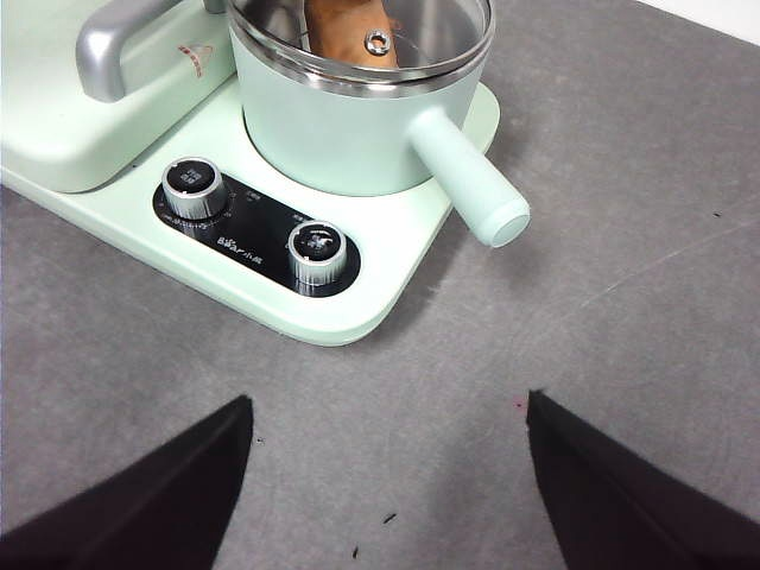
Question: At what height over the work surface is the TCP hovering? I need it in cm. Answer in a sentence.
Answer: The fingertips are 20.1 cm off the work surface.

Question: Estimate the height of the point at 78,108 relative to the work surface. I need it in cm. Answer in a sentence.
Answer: The point at 78,108 is 8.9 cm above the work surface.

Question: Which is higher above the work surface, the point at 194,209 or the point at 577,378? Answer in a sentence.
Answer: The one that's higher is the point at 194,209.

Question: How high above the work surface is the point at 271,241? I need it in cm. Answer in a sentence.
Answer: The point at 271,241 is 5.6 cm above the work surface.

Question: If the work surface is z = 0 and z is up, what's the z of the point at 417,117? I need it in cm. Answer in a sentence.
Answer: Measured up from the work surface, the point at 417,117 is at 11.9 cm.

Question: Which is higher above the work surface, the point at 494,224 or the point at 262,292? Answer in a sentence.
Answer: The one that's higher is the point at 494,224.

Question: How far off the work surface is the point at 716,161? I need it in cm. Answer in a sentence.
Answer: Relative to the work surface, the height of the point at 716,161 is 0.0 cm.

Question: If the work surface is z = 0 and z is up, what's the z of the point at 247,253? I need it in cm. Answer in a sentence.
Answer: Relative to the work surface, the height of the point at 247,253 is 5.5 cm.

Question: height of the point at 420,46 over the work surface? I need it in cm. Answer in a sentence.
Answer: Relative to the work surface, the height of the point at 420,46 is 10.0 cm.

